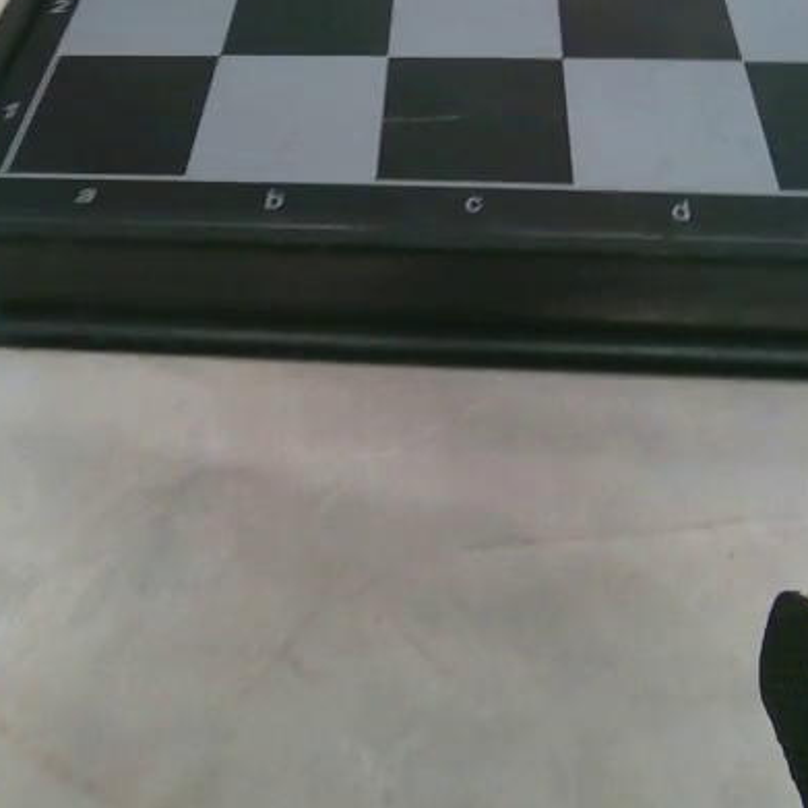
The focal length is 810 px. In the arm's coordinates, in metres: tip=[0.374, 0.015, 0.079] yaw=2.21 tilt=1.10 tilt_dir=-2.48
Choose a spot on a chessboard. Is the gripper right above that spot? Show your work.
Chessboard: at (449, 98)
Going straight down, the gripper lands at: (374, 743)
Offset right in the picture ~ 0.019 m
Offset up in the picture ~ 0.120 m
Picture right, in the arm's axes = (cos(yaw), sin(yaw)) = (cos(2.21), sin(2.21)) = (-0.597, 0.803)
Picture up, in the arm's axes = (-sin(yaw), cos(yaw)) = (-0.803, -0.597)
Move = offset right * picture right + offset up * picture up = 0.019 * (-0.597, 0.803) + 0.120 * (-0.803, -0.597) = (-0.108, -0.056) m
Goal = tip + move = (0.374, 0.015) + (-0.108, -0.056) = (0.266, -0.041) m
Distance to move = sqrt((-0.108)**2 + (-0.056)**2) = 0.122 m
Lined up (within 0.02 m)? 0.122 >= 0.02, so no
